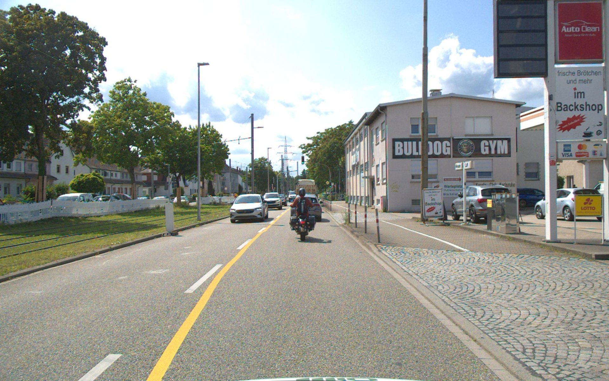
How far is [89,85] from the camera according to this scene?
108ft

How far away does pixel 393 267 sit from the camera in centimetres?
1048

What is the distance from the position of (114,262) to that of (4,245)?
729cm

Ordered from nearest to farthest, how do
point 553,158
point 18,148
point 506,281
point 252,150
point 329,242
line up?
point 506,281
point 553,158
point 329,242
point 18,148
point 252,150

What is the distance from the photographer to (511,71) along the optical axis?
523 inches

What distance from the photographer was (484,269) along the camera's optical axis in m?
9.68

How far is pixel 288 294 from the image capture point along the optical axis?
24.6 ft

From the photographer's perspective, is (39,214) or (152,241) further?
(39,214)

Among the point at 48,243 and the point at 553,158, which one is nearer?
the point at 553,158

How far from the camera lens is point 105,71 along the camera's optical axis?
105 ft

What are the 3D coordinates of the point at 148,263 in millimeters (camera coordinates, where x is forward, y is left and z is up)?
(11052, 3481, -1552)

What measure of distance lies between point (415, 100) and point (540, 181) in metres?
17.9

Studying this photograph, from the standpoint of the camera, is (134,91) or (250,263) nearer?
(250,263)

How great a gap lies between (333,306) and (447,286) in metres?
2.27

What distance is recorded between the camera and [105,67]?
31.7 m

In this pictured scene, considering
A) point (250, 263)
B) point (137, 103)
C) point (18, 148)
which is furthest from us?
point (137, 103)

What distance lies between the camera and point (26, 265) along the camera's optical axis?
1074 cm

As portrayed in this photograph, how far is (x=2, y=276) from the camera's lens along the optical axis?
9.40 m

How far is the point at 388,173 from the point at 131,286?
3057 cm

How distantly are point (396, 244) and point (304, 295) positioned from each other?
6945mm

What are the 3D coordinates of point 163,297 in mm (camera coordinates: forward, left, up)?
(7173, 2050, -1463)

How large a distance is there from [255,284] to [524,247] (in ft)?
24.6

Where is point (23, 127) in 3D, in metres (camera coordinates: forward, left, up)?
(26.96, 15.05, 3.01)
